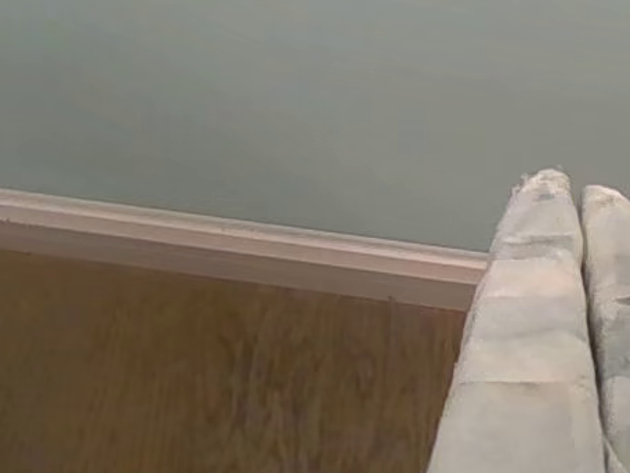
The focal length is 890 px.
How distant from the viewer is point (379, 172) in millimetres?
649

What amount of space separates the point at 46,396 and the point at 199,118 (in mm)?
281

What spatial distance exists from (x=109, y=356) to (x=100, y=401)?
0.126 ft

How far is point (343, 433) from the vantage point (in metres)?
0.72

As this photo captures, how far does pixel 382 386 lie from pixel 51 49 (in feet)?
1.13

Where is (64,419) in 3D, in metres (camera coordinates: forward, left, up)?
(0.753, 0.192, -0.145)

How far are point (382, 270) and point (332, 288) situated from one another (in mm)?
51

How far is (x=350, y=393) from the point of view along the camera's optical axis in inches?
28.68

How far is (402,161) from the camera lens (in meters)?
0.63

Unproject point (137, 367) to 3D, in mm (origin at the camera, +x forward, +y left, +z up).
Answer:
(764, 139, -106)

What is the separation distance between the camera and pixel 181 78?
1.950 feet

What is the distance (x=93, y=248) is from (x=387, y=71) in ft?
1.19

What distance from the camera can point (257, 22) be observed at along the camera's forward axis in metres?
0.53

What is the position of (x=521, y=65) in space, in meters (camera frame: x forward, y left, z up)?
(0.502, -0.119, 0.098)

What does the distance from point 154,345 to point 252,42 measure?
1.045ft

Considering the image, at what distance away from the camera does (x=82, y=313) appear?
0.79 m

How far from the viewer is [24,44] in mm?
599

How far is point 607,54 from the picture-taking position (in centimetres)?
47.7
